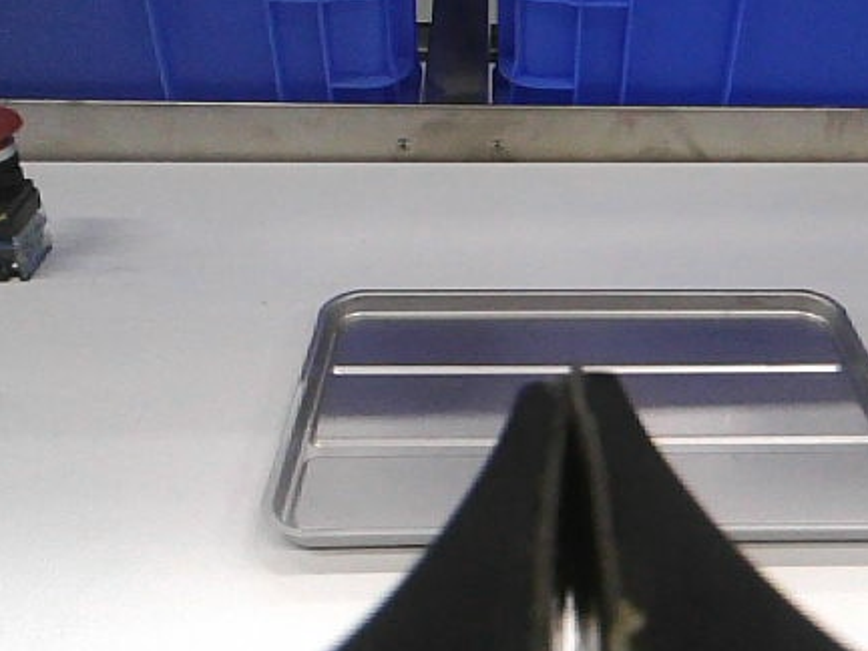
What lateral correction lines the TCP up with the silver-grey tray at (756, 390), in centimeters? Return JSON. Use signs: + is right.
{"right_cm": 8.1}
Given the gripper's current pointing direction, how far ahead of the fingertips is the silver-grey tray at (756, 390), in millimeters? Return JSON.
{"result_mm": 251}
